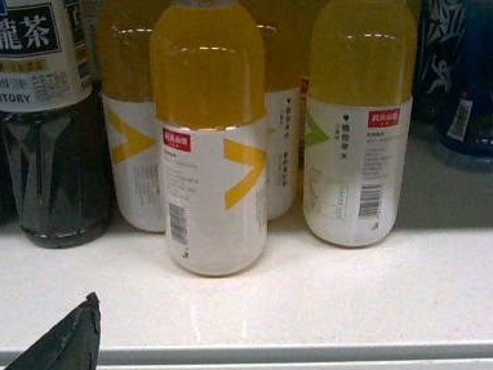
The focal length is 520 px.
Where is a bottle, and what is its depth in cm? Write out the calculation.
Position in the image: (359, 102)
Edges: (309, 92), (411, 99)
Size in pixels = sqrt((411 - 309)**2 + (99 - 92)**2) = 102 px
Real size ~ 6.1 cm
Distance = focal length * real size / size in pixels = 520 * 6.1 / 102 = 31.1 cm
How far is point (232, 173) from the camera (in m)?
0.282
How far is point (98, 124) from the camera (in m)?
0.330
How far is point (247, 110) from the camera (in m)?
0.274
